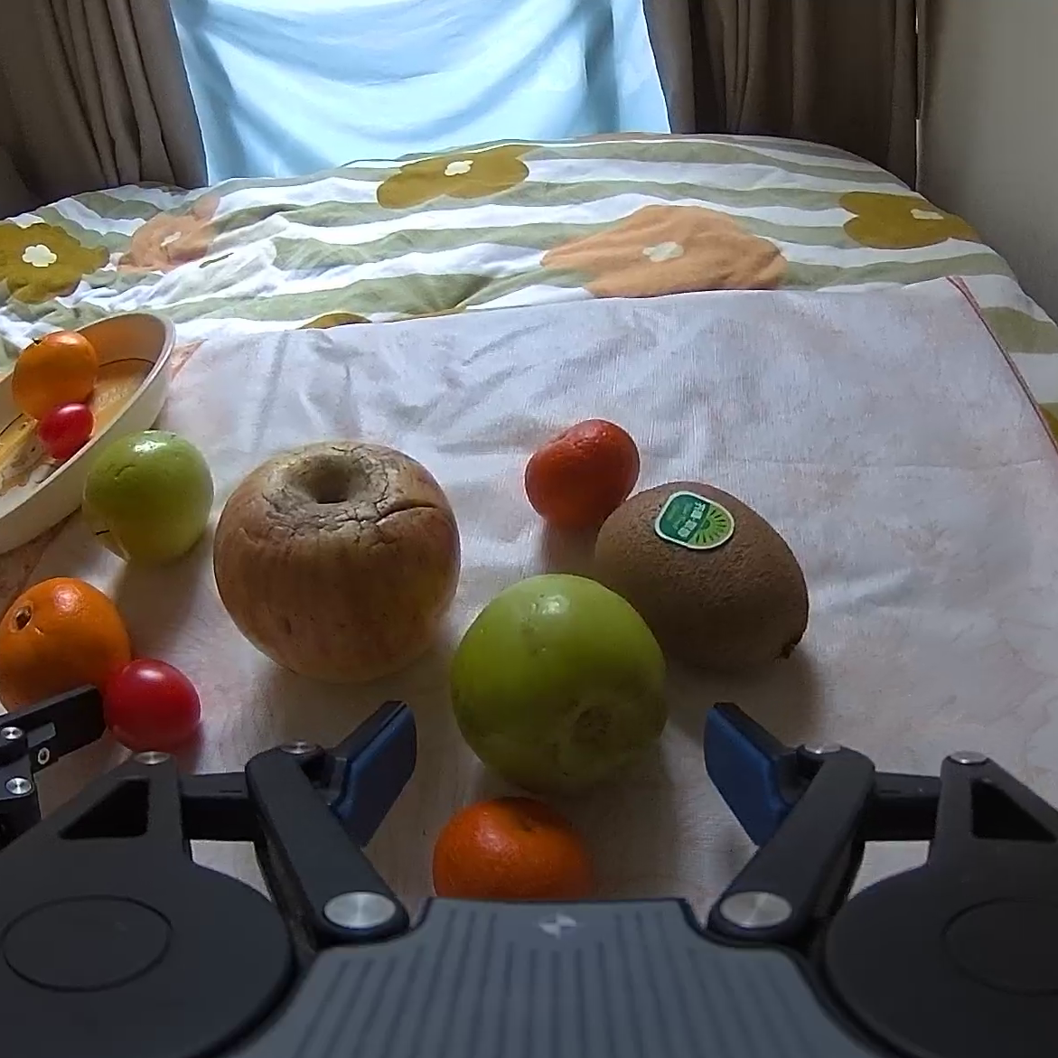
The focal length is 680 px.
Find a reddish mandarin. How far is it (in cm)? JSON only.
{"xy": [584, 471], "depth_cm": 21.3}
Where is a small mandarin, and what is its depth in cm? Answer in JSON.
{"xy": [511, 846], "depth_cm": 13.7}
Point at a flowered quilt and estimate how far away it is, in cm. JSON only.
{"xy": [457, 227], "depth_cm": 86.1}
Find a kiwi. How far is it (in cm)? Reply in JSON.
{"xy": [706, 579], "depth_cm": 17.4}
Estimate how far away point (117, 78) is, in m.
1.018
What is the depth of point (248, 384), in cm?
32.2
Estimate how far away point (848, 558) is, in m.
0.210
